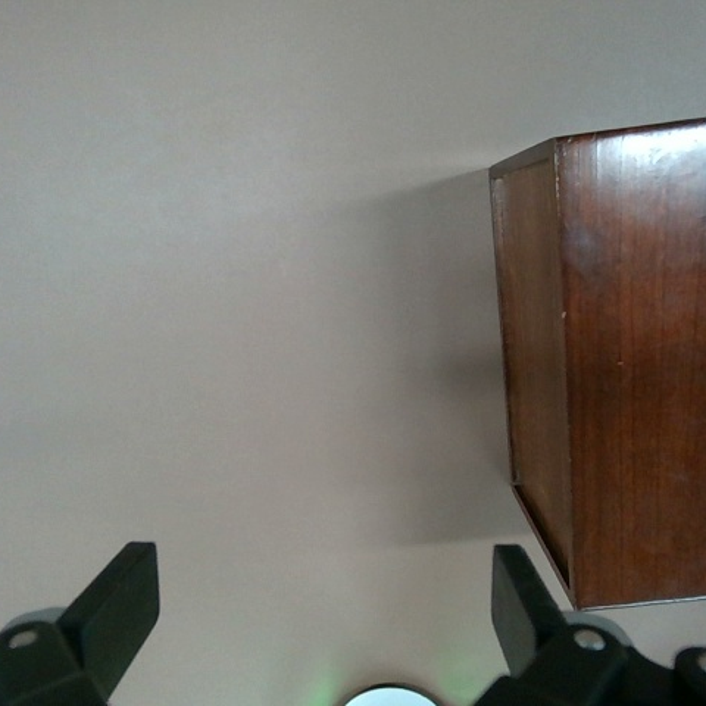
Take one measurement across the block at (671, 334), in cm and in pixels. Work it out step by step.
Physical size ≈ 34.0 cm
Edge pixels: (656, 126), (692, 597)
Size in pixels = √((692 - 656)² + (597 - 126)²) = 472 px
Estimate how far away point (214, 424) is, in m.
0.635
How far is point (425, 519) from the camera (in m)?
0.656
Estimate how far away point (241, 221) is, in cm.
58.3
